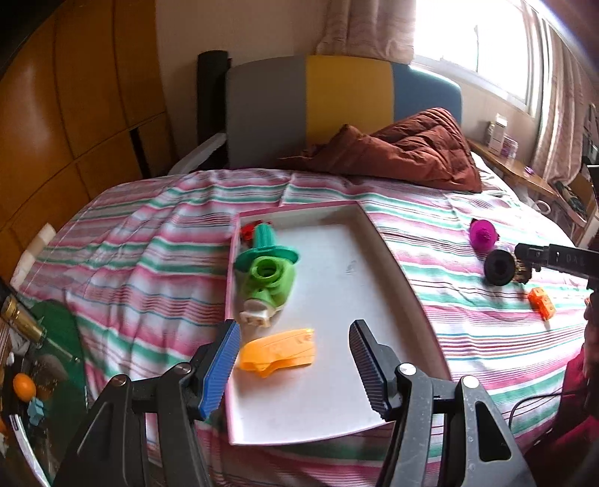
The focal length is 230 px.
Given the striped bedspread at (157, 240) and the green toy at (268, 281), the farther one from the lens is the striped bedspread.
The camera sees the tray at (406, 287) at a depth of 22.5 cm.
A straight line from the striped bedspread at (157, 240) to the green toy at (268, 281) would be 23.8 cm long.
